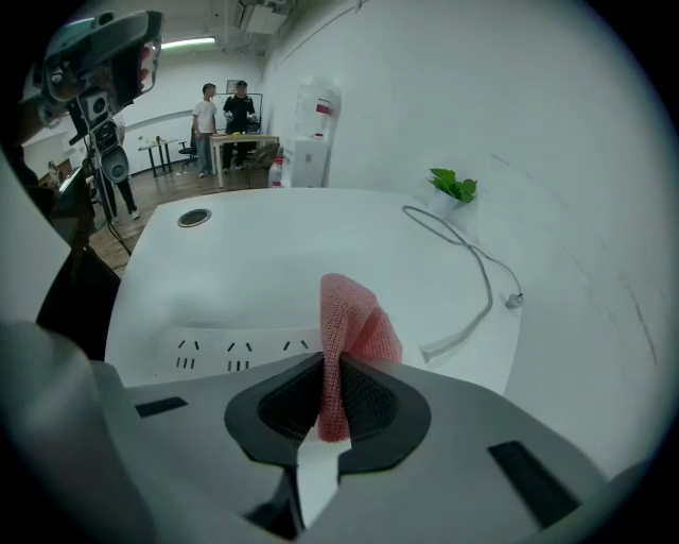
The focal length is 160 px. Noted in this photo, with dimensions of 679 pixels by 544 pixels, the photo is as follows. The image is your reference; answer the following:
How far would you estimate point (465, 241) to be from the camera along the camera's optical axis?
467mm

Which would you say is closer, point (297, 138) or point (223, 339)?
point (223, 339)

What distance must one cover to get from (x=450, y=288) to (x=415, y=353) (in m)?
0.193

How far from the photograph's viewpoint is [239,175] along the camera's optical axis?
2336 millimetres

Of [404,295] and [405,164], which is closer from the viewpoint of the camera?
[404,295]

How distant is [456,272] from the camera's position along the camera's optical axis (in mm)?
311

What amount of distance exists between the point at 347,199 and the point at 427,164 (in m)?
0.478

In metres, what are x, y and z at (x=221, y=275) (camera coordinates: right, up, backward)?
(-0.141, -0.004, -0.167)

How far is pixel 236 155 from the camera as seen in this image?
2540mm

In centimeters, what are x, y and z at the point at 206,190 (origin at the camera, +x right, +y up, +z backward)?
(-194.3, 120.4, -180.7)

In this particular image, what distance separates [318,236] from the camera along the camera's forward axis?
271mm

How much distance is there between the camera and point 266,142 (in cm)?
206.2

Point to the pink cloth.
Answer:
(355, 319)

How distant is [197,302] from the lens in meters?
0.137

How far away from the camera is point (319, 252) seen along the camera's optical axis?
0.242 metres

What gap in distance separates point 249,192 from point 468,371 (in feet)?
1.759

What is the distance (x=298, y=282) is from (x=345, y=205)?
0.934 ft

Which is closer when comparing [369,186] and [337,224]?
[337,224]
